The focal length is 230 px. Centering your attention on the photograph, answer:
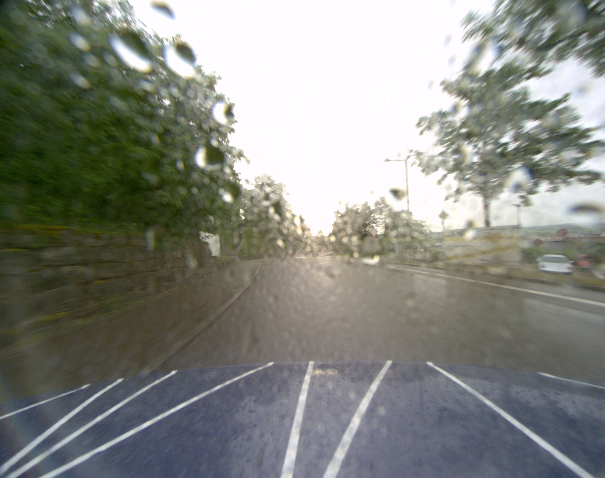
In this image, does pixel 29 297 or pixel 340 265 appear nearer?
pixel 29 297

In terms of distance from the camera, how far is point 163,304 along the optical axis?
686 centimetres

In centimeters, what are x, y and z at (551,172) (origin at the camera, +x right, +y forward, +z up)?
(1177, 1037, 313)

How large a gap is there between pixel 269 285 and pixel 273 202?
65.3 m

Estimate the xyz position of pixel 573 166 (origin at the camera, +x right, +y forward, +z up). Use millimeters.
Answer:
(11913, 9620, 3160)

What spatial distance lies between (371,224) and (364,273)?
6861cm

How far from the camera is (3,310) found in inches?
157

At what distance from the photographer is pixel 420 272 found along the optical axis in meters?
11.2

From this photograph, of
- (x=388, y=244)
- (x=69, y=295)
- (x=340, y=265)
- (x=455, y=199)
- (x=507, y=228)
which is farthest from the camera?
(x=388, y=244)

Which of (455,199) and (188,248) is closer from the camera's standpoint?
(188,248)

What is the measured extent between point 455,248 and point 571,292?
5.70 meters

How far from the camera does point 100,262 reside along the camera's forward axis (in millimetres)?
6078

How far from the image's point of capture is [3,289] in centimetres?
404

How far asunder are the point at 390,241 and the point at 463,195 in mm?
17028

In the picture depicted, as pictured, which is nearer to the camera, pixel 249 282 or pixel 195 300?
pixel 195 300

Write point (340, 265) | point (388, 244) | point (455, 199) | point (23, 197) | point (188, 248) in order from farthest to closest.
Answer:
point (388, 244) → point (340, 265) → point (455, 199) → point (188, 248) → point (23, 197)

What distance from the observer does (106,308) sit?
559cm

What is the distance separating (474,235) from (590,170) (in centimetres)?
443

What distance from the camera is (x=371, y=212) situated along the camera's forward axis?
241 ft

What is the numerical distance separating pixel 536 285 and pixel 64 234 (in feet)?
41.9

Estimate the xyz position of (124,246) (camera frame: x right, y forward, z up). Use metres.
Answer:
(-5.40, 7.26, -0.24)

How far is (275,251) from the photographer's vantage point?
199ft

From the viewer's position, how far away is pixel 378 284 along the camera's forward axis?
28.5 feet
